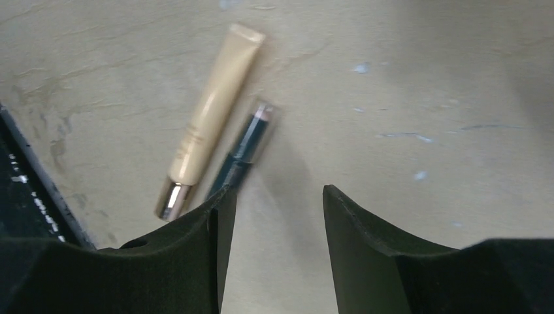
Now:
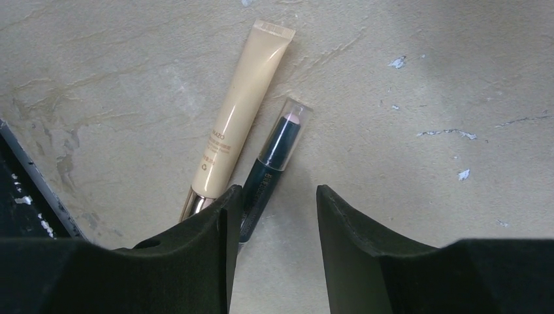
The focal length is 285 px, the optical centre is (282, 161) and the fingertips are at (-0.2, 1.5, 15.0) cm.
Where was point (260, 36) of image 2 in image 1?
[234, 39]
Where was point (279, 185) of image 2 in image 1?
[249, 176]
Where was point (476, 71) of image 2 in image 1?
[433, 80]
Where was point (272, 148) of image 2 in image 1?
[242, 142]
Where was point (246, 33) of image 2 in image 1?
[223, 34]
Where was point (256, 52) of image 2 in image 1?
[230, 53]
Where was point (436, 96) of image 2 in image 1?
[396, 101]
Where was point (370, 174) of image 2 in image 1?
[333, 171]
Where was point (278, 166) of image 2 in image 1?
[248, 159]
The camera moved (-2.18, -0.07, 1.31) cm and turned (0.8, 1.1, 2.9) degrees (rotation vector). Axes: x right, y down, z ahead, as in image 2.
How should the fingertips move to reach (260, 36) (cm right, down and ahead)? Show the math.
Same point in image 1: (234, 39)
Lens distortion: small
Corrected for the turn = (234, 39) rotated by (-0.8, -1.1, -2.9) degrees = (223, 46)
Parallax in x = 223 - 260 = -37 px
Pixels from centre = 223 - 282 = -59 px
Depth = (focal length * move right - pixels from centre * move ahead) / parallax = (285 * (-2.18) - (-59) * 1.31) / (-37) = (-621.3 - (-77.29)) / (-37) = -544.01 / (-37) = 14.7 cm
Right of the camera = (x - centre x) * depth / focal length = (260 - 282) * 14.7 / 285 = -1.1 cm
Down from the camera = (y - centre y) * depth / focal length = (36 - 161) * 14.7 / 285 = -6.4 cm
From the fingertips = (right, down, depth) - fingertips = (-1.1, -6.4, 14.7) - (-0.2, 1.5, 15.0) = (-0.9, -7.9, -0.3) cm
Between the fingers? no
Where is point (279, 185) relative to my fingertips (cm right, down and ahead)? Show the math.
Same point in image 1: (249, 176)
Lens distortion: small
Corrected for the turn = (249, 176) rotated by (-0.8, -1.1, -2.9) degrees = (244, 182)
Parallax in x = 244 - 279 = -35 px
Pixels from centre = 244 - 282 = -38 px
Depth = (focal length * move right - pixels from centre * move ahead) / parallax = (285 * (-2.18) - (-38) * 1.31) / (-35) = (-621.3 - (-49.78)) / (-35) = -571.52 / (-35) = 16.3 cm
Right of the camera = (x - centre x) * depth / focal length = (279 - 282) * 16.3 / 285 = -0.2 cm
Down from the camera = (y - centre y) * depth / focal length = (185 - 161) * 16.3 / 285 = 1.4 cm
From the fingertips = (right, down, depth) - fingertips = (-0.2, 1.4, 16.3) - (-0.2, 1.5, 15.0) = (0.0, -0.1, 1.3) cm
Between the fingers? maybe
